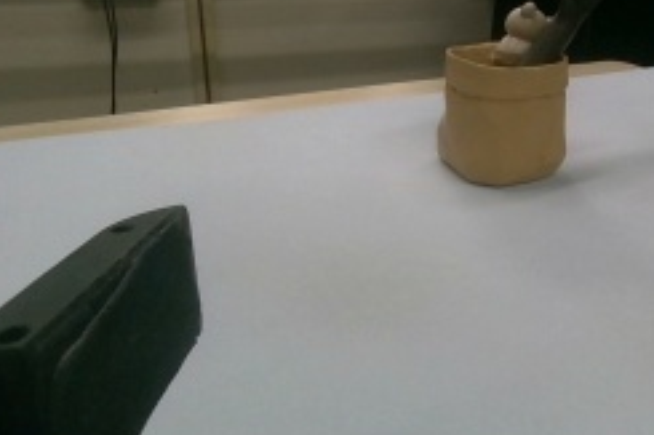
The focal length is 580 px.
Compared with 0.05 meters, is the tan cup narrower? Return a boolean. False
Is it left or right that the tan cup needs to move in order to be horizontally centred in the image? Left.
